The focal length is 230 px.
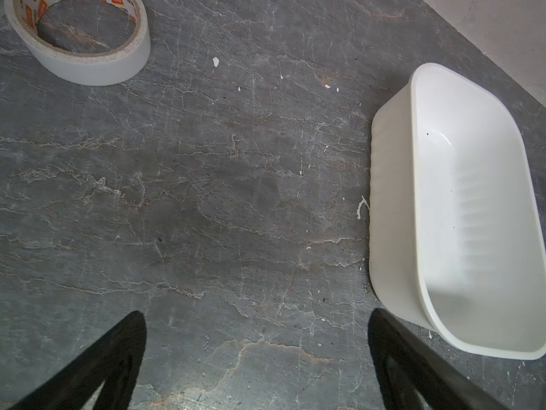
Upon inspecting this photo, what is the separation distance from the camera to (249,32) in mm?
250

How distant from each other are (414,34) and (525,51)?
24.1 cm

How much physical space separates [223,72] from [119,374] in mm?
236

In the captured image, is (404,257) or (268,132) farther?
(268,132)

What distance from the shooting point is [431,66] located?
0.24 metres

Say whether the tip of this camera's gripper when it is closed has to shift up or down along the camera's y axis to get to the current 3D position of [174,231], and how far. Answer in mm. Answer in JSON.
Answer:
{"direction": "up", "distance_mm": 29}

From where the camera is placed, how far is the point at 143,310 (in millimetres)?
164

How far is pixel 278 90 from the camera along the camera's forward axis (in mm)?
248

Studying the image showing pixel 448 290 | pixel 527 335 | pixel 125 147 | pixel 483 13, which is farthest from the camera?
pixel 483 13

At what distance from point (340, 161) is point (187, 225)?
172mm

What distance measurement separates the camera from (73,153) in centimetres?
16.6

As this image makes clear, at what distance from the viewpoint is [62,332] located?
14.4 cm

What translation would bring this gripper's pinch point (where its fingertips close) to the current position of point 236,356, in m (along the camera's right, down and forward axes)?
(-0.021, 0.061, 0.085)

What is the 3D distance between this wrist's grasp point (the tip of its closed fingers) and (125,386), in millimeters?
50

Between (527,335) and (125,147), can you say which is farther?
(527,335)

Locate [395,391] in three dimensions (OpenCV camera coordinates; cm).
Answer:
(4.2, 6.0, 8.4)

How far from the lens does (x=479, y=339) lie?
8.39 inches

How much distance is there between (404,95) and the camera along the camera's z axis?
0.760ft

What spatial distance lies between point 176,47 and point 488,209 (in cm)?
38.0

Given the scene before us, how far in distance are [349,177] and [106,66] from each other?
24.3 centimetres

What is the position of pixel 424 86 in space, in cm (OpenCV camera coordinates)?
(16.3, -12.1, 25.8)

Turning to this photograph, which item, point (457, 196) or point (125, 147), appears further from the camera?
point (457, 196)

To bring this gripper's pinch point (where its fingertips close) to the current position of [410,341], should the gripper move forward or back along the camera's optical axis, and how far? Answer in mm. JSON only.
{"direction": "back", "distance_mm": 18}

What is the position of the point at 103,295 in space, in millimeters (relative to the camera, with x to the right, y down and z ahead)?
(-121, 60, 156)

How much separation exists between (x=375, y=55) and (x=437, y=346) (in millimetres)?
336

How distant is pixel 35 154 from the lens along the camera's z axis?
156mm

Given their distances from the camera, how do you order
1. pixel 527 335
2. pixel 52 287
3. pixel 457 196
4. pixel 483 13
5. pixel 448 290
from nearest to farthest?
pixel 52 287, pixel 527 335, pixel 448 290, pixel 457 196, pixel 483 13
